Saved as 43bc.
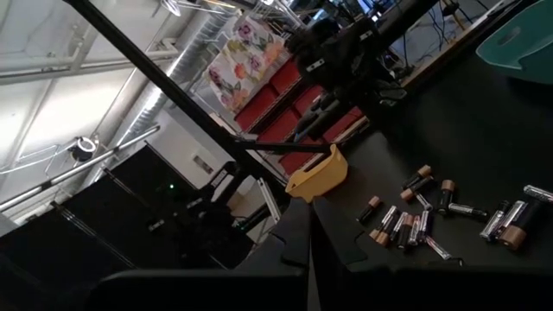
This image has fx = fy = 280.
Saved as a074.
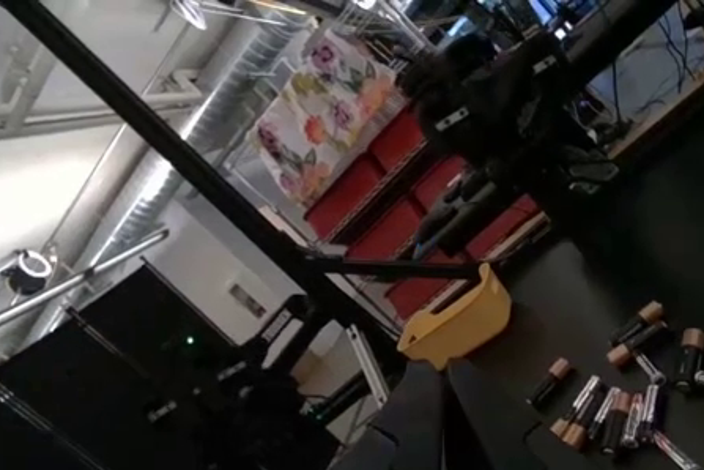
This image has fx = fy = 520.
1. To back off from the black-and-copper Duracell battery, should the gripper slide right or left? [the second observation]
Left.
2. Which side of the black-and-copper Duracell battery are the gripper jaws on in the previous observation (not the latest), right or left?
Left.
